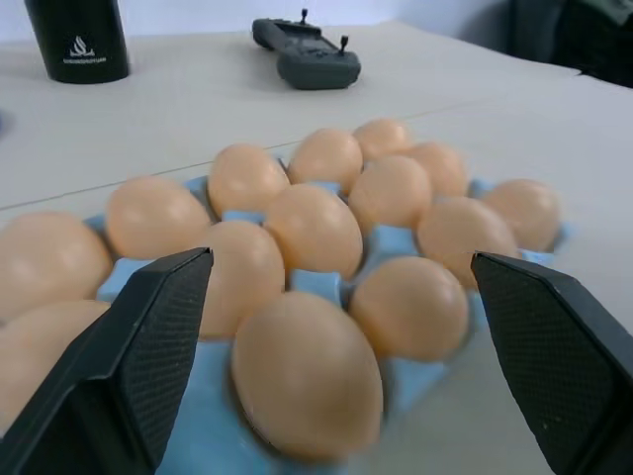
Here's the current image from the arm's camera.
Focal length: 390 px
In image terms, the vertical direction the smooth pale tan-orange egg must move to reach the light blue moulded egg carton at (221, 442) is down.
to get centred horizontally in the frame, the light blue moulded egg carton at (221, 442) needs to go right.
